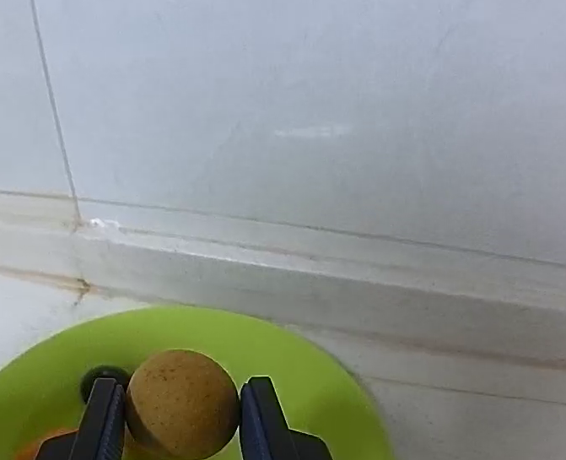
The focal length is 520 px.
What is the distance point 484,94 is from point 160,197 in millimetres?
188

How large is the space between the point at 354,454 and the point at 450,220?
0.128 meters

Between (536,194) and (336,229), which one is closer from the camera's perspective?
(536,194)

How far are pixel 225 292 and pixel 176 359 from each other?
0.645 ft

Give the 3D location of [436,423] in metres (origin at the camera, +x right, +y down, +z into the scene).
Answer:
(0.085, 0.100, 0.255)

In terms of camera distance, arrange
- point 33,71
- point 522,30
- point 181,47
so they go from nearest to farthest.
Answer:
point 522,30 < point 181,47 < point 33,71

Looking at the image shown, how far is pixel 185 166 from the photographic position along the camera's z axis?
283 mm

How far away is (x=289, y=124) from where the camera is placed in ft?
0.843

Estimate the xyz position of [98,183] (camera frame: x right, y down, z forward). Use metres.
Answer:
(-0.112, -0.029, 0.303)

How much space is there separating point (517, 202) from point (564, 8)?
0.102 meters

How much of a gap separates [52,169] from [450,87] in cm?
23.7

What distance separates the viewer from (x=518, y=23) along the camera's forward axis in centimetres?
20.3

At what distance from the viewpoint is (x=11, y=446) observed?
0.216m

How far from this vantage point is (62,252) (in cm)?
32.5

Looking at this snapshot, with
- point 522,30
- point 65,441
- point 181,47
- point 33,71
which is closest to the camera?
point 65,441

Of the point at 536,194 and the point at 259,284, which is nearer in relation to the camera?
the point at 536,194

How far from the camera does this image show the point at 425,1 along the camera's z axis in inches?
8.19

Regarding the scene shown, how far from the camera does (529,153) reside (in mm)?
236

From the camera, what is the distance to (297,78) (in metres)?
0.242

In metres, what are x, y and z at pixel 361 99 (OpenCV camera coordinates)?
(0.039, -0.062, 0.241)

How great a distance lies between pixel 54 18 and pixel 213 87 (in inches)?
3.79

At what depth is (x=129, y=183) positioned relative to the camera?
0.978 feet
